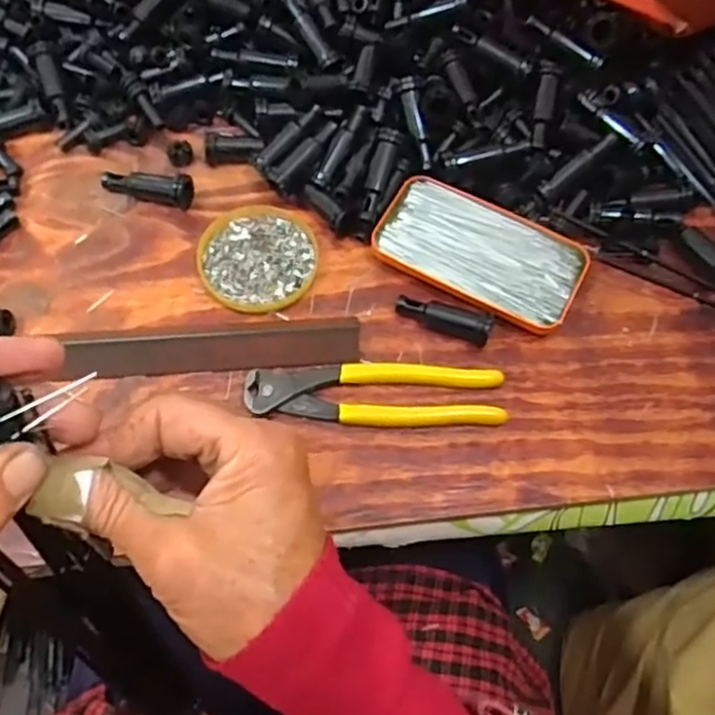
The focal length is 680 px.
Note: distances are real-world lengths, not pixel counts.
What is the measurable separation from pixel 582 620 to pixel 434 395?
0.76 metres

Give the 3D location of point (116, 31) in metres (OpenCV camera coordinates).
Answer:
(-0.192, -0.259, 0.544)

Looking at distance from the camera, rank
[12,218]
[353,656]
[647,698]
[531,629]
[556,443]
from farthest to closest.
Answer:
1. [531,629]
2. [647,698]
3. [12,218]
4. [556,443]
5. [353,656]

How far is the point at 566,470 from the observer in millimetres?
434

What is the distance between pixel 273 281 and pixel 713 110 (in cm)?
37.9

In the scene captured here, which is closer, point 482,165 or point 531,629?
point 482,165

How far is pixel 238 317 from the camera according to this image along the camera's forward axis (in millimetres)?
477

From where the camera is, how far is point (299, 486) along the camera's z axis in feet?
0.81

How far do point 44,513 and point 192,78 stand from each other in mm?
410

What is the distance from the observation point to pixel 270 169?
19.52 inches

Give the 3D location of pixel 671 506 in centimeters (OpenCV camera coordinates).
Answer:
(20.8, 9.8, 45.2)

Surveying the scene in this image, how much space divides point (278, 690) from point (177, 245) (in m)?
0.35

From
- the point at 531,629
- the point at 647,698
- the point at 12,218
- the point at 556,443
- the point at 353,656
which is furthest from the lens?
the point at 531,629

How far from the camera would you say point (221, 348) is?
450mm

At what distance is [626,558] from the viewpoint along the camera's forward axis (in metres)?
1.09

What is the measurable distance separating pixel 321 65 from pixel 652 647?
71.7cm

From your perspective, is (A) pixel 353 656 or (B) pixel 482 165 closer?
(A) pixel 353 656

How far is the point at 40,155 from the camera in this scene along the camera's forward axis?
536 mm

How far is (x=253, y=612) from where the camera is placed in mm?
224

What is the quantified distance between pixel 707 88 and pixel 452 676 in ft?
1.65

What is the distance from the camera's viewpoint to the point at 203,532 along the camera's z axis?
0.23m

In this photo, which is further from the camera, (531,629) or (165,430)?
(531,629)

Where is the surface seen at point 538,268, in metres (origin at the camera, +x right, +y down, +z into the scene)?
(0.129, -0.063, 0.487)
